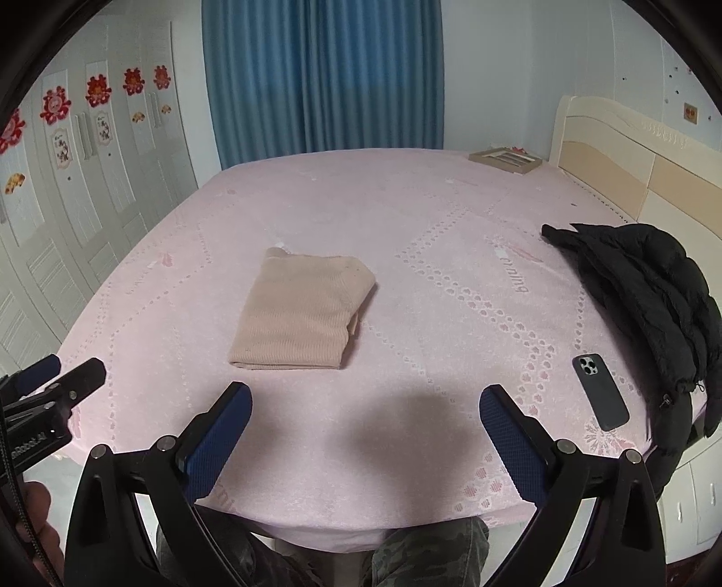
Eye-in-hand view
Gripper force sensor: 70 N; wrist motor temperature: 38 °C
i need the depth for the beige ribbed knit garment at (303, 312)
(in cm) Answer in a sentence.
Answer: The depth of the beige ribbed knit garment at (303, 312) is 41.5 cm.
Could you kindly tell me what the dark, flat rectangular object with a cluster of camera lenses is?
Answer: A smartphone
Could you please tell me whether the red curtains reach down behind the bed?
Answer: Yes, but the curtains are blue.
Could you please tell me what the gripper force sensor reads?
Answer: 70 N
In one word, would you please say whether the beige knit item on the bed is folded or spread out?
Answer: Folded
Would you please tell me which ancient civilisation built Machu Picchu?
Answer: The Inca
